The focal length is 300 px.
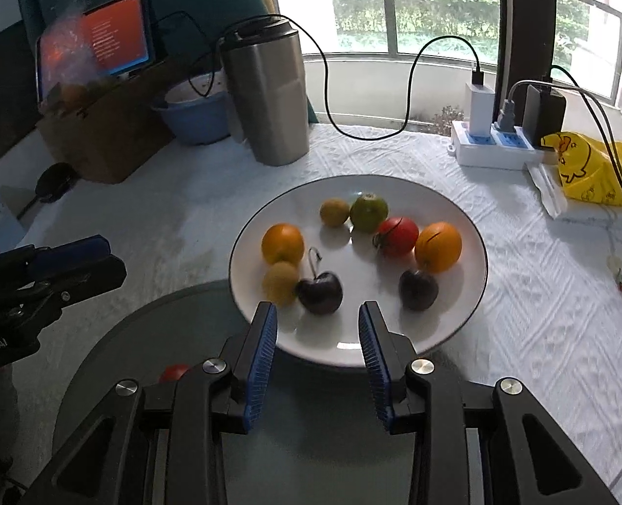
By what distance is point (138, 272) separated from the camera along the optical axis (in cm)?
25.7

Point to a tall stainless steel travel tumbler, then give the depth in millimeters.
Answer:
[268,92], 277 millimeters

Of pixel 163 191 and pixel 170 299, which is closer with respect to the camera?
pixel 170 299

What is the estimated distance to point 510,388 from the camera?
6.4 centimetres

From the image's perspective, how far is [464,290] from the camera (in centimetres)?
17.6

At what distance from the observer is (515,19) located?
0.23 metres

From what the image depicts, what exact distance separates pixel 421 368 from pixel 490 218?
0.712 ft

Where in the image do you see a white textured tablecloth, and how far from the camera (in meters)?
(492,282), 0.195 meters

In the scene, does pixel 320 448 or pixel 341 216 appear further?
pixel 341 216

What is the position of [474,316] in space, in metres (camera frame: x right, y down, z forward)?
(0.112, 0.046, 0.182)

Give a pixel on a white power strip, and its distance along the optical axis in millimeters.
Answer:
[492,146], 272 millimeters

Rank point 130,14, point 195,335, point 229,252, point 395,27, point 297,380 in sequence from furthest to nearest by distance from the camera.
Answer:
point 395,27
point 130,14
point 229,252
point 195,335
point 297,380

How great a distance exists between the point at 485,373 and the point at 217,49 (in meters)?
0.38

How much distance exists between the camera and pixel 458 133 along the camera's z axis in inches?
11.83

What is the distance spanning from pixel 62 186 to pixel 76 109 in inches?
6.39

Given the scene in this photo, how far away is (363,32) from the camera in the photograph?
1464 mm

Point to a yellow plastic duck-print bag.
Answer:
(600,175)

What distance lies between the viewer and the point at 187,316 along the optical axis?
0.22 metres

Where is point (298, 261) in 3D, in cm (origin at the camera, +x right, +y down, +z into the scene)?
(-0.9, 0.6, 21.5)

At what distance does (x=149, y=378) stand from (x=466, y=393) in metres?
0.20

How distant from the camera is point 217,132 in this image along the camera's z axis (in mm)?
397
